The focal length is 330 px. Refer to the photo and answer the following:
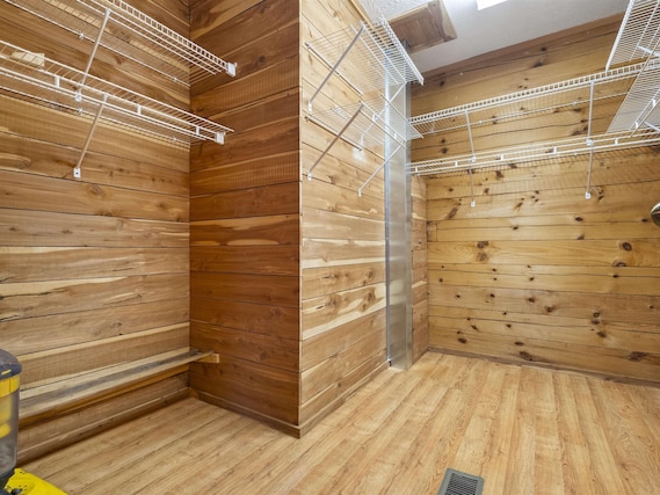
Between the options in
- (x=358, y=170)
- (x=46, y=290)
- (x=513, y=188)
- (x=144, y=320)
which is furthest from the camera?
(x=513, y=188)

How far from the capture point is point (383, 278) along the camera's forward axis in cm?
230

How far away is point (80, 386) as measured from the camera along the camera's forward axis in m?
1.34

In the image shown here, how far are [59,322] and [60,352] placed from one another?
12cm

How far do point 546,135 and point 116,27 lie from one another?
8.71 feet

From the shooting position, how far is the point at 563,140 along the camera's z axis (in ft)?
7.51

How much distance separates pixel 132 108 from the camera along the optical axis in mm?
1619

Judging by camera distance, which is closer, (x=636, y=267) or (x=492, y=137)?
(x=636, y=267)

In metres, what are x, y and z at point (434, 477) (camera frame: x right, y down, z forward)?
(0.38, 0.84, 1.23)

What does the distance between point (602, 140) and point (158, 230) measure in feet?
8.53

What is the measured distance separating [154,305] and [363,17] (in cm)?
213

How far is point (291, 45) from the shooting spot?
155 cm

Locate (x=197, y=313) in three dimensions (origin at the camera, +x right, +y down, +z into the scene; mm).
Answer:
(-739, 369, 1862)

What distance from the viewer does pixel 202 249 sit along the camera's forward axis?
1835mm

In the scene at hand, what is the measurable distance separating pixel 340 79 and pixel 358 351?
1568 mm

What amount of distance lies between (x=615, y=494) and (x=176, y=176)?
2.29 m

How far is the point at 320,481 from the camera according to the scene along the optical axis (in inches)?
47.5

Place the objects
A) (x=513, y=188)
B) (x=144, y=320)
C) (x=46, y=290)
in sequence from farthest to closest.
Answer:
(x=513, y=188) → (x=144, y=320) → (x=46, y=290)

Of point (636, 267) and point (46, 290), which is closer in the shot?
point (46, 290)

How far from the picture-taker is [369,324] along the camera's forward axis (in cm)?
211

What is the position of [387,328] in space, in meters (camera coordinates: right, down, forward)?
(0.41, 0.57, 2.35)

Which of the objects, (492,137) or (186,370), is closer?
(186,370)

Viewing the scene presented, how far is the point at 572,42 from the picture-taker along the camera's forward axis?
2305 millimetres
